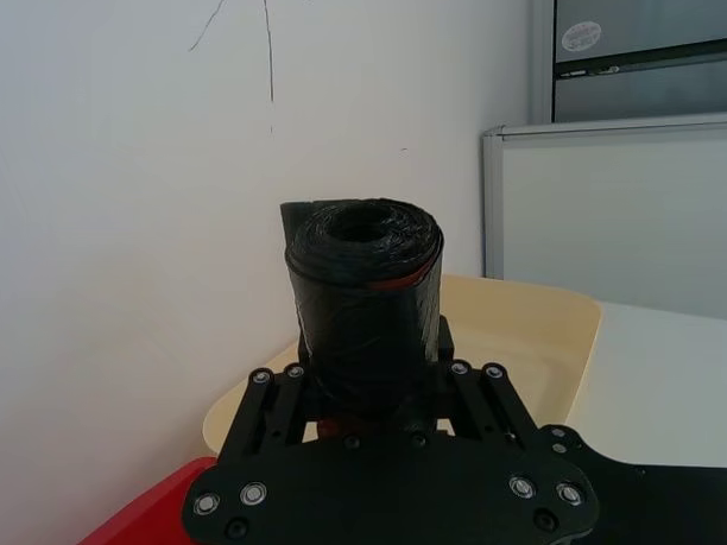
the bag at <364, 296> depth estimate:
120 millimetres.
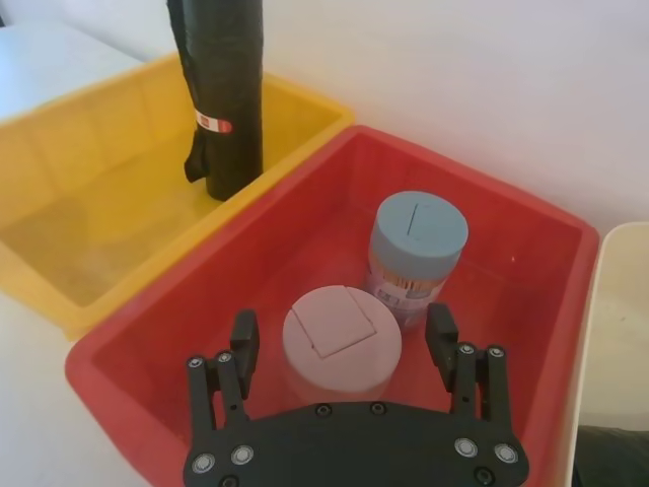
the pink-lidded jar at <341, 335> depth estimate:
160 millimetres.
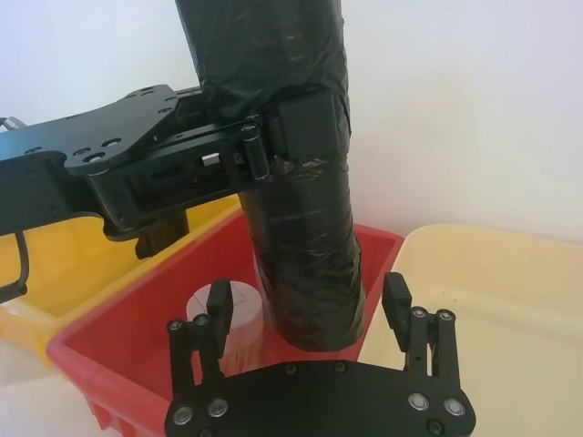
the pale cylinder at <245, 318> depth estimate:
223 millimetres.
